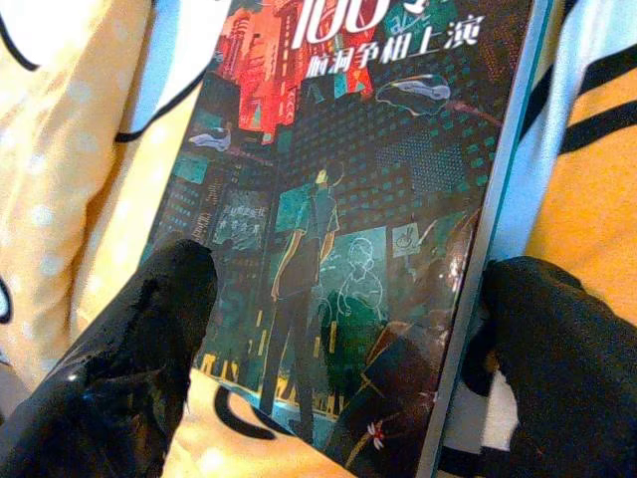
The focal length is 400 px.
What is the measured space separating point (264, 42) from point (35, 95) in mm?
136

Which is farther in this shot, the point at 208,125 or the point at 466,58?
the point at 208,125

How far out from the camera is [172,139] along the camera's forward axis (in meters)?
0.21

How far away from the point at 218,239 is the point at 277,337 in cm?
4.8

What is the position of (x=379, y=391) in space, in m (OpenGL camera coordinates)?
(0.015, -0.037, -0.097)

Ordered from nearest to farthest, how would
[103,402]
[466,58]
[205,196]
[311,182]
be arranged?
[103,402]
[466,58]
[311,182]
[205,196]

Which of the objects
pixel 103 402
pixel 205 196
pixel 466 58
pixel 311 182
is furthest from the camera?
pixel 205 196

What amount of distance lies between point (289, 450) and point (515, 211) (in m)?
0.11

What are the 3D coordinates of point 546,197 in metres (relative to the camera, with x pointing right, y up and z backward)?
(0.059, 0.010, -0.105)

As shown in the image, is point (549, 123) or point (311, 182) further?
point (311, 182)

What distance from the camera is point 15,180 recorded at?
19.5 cm

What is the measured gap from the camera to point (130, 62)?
0.23 metres

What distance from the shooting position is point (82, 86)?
0.21 meters

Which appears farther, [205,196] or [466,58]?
[205,196]

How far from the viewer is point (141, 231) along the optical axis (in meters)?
0.21

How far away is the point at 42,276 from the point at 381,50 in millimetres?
214

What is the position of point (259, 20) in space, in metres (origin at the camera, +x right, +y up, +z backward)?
(-0.025, 0.090, -0.170)

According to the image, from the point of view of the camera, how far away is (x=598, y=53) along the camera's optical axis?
0.10m

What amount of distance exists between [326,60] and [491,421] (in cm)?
11.8

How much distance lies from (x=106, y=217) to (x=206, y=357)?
12.0 centimetres

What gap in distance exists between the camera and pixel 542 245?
0.10 meters

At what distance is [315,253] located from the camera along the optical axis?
0.12 m

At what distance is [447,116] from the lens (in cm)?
10.0
